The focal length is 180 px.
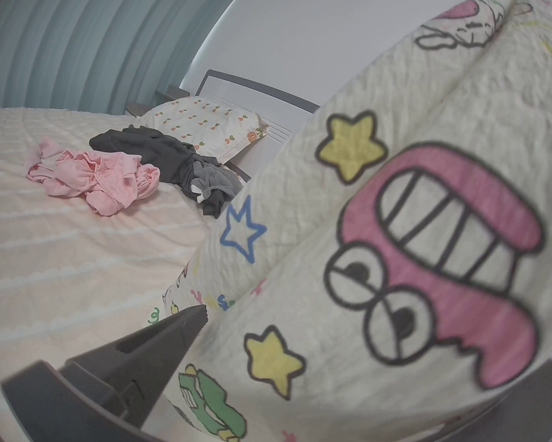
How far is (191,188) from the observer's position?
50.3 centimetres

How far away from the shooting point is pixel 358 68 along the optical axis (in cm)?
55.6

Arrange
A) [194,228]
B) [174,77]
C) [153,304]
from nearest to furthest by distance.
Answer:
[153,304] → [194,228] → [174,77]

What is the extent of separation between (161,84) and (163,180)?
4.188 feet

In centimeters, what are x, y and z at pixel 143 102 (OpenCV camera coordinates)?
(-106.7, -92.1, 109.9)

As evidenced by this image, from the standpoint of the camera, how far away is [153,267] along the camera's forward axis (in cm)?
26.8

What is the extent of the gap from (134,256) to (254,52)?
115.3 centimetres

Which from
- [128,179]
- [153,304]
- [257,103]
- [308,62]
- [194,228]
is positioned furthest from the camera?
[257,103]

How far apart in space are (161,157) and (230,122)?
15.62 inches

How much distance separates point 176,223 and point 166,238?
0.059 m

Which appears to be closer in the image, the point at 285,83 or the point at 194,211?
the point at 194,211

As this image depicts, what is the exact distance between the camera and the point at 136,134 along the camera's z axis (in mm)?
404

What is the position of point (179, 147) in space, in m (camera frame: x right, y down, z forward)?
(-0.285, -0.211, 0.478)

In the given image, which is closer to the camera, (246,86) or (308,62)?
(308,62)

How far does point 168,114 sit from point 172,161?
0.565 metres

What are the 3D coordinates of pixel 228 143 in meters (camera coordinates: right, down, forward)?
(-0.200, -0.318, 0.710)

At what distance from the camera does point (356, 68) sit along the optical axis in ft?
1.827

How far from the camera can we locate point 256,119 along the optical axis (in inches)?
29.89

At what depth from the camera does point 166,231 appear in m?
0.355

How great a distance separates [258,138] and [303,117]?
0.774 feet

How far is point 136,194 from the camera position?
12.43 inches

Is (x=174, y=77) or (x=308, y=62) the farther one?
(x=174, y=77)

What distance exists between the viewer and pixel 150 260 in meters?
0.274
